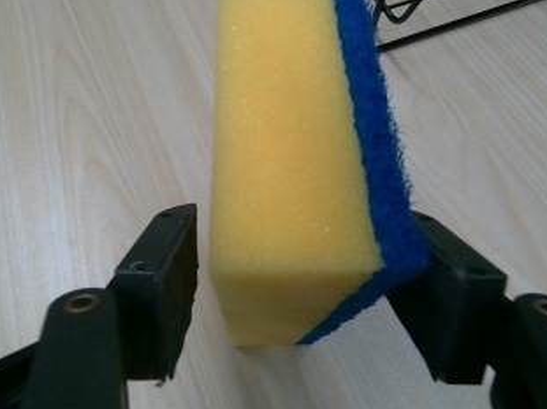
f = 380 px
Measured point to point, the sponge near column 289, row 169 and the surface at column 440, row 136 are 16.9 cm apart.
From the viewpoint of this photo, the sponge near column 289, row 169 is 6.5 cm away.
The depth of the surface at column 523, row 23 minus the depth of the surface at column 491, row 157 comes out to 4.9 cm.
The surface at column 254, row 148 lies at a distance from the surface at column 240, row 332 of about 6.9 cm.
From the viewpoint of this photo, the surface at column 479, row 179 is 19.7 cm away.
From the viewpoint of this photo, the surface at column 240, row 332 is 11.6 cm away.
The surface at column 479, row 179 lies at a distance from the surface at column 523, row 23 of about 13.2 cm.
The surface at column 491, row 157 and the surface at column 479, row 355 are 15.8 cm apart.
